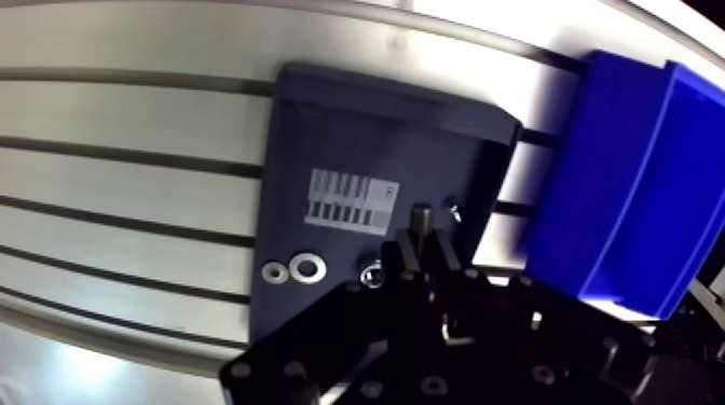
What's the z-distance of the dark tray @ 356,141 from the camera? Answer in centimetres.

22.4

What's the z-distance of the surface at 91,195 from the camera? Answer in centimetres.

24.1

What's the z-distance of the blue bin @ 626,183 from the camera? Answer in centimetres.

17.0

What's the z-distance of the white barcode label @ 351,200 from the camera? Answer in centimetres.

24.1

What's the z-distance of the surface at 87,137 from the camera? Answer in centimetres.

22.1

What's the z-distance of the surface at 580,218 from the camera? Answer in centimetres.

20.6

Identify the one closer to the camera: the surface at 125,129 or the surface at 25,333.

surface at 125,129

